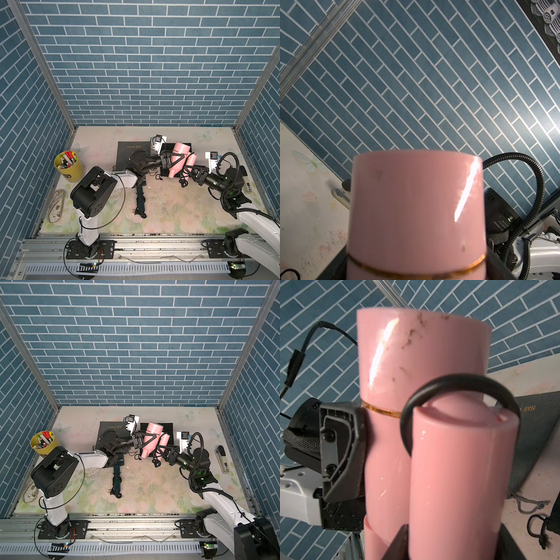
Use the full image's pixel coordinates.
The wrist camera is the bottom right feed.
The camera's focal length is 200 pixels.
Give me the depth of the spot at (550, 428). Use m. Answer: 0.361m
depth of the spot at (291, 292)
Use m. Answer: 0.693m
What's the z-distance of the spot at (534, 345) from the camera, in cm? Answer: 55.3cm
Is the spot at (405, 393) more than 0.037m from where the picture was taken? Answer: yep
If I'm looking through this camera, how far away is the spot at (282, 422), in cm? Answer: 69.7cm
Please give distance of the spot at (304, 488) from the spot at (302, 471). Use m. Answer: 0.032m
